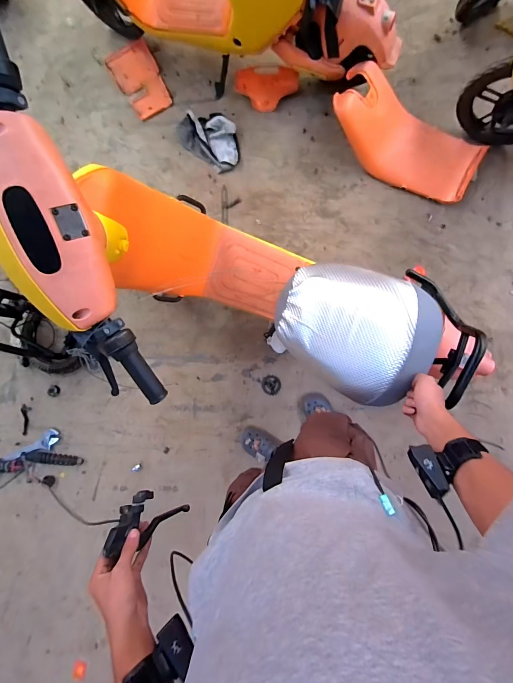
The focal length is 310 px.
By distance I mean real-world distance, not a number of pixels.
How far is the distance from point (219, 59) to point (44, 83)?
0.929 metres

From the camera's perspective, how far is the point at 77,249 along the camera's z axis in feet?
1.558

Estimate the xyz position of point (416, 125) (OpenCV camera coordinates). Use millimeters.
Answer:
(656, -888, 1293)

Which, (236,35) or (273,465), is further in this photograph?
(236,35)

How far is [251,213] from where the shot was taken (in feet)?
4.803

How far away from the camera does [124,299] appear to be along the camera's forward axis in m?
1.428

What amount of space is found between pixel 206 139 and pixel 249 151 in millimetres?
216

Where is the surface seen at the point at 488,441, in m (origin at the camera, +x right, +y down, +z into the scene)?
(0.928, 0.402, 1.261)

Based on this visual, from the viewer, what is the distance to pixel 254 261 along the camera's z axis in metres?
1.129

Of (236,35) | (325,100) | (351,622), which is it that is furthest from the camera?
(325,100)

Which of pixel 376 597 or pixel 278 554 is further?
pixel 278 554

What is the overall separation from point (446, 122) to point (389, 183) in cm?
43.2

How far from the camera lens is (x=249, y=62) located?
1473mm

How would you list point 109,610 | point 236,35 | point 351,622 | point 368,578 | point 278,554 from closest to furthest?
point 351,622 < point 368,578 < point 278,554 < point 109,610 < point 236,35

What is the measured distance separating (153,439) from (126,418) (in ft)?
0.501

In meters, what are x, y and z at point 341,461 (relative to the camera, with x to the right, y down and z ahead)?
(0.144, 0.204, 0.533)

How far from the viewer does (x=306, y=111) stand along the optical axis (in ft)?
4.849

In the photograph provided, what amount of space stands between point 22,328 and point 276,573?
1.554 m

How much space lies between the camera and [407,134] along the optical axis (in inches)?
51.01

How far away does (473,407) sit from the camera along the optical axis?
50.57 inches

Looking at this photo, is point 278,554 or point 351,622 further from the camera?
point 278,554

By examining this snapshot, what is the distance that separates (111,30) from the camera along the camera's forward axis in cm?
158.6

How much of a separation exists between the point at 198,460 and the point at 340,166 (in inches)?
57.38
